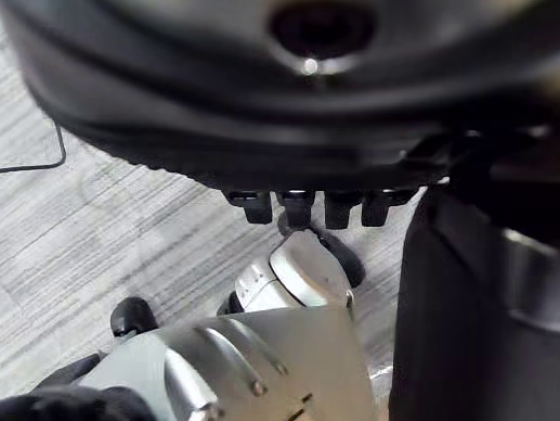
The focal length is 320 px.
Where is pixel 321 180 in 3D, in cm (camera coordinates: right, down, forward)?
(0.9, -0.6, 7.3)

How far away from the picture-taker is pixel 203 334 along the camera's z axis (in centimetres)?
10.9

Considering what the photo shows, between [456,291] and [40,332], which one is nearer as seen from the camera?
[456,291]

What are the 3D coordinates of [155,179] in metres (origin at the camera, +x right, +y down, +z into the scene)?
(-0.225, -0.053, 0.632)

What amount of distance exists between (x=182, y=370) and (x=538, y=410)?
0.084 m

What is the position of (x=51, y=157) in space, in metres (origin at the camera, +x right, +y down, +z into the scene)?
(-0.410, -0.091, 0.650)

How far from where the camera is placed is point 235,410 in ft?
0.304

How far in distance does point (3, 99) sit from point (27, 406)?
2.518 feet

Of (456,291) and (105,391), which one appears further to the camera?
(105,391)

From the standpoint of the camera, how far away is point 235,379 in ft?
0.332

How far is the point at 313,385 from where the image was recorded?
0.135 meters

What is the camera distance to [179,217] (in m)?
0.633

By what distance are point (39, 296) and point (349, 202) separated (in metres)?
0.764

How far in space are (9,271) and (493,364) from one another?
849mm

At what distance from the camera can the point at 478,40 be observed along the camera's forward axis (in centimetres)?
3.7

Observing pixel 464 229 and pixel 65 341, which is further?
pixel 65 341

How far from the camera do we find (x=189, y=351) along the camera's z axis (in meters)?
0.100

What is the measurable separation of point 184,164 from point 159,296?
25.70 inches

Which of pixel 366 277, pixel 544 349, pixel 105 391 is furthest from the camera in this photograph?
pixel 366 277

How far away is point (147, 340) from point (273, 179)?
0.067m

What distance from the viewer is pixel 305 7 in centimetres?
3.7

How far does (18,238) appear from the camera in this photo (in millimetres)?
670

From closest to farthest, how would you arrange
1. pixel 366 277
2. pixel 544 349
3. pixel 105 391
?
pixel 544 349 → pixel 105 391 → pixel 366 277
